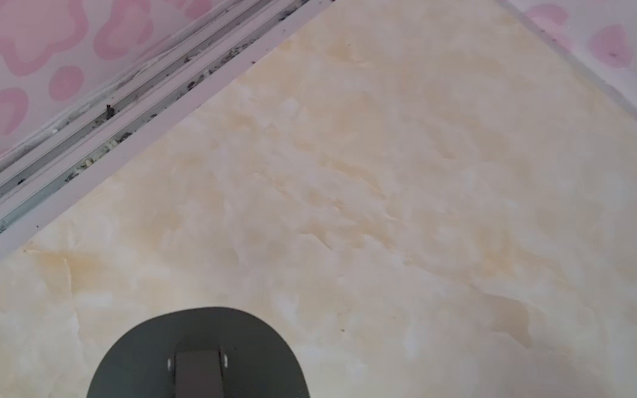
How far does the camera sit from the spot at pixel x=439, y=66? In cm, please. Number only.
39.6
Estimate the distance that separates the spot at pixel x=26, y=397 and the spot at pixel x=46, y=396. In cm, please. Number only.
1.2
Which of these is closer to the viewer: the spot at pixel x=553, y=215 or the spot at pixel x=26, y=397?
spot at pixel x=26, y=397
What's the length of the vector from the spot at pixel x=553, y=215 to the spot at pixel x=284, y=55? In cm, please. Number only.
24.4
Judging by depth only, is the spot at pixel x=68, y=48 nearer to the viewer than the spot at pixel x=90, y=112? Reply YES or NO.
YES
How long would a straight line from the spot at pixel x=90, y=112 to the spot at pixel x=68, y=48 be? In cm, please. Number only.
5.9
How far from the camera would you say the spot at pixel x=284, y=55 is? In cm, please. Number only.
35.1
